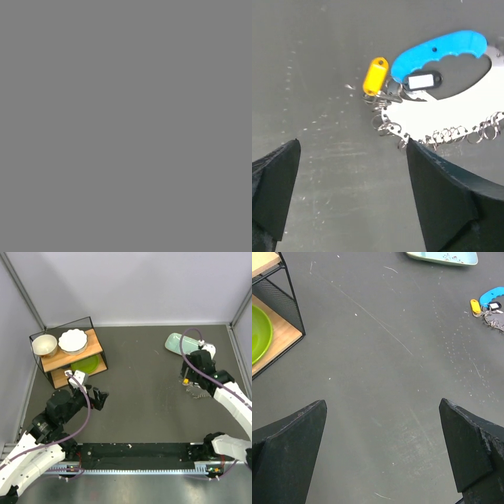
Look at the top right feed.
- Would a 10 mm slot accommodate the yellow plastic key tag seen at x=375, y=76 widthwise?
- Nope.
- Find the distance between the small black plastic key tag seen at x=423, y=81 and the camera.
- I'd estimate 281 mm.
